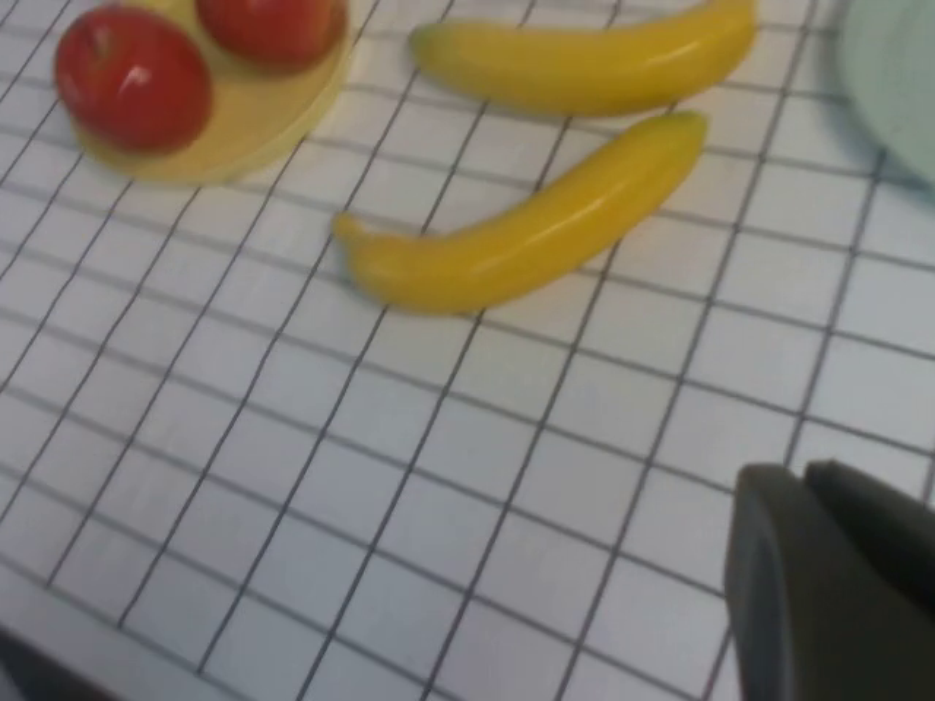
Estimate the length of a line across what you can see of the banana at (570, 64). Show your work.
True size ≈ 16.5 cm
Endpoints: (429, 76), (747, 50)
Apparent size = √((747 - 429)² + (76 - 50)²) = 319 px
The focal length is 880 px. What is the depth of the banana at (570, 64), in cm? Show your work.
Distance from the camera = focal length × true size / apparent size = 880 × 16.5 / 319 = 45.5 cm
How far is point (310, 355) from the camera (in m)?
0.44
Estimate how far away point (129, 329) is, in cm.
48.1
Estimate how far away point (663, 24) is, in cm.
41.9
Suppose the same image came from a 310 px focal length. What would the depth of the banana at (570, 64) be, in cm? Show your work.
Distance from the camera = focal length × true size / apparent size = 310 × 16.5 / 319 = 16.0 cm
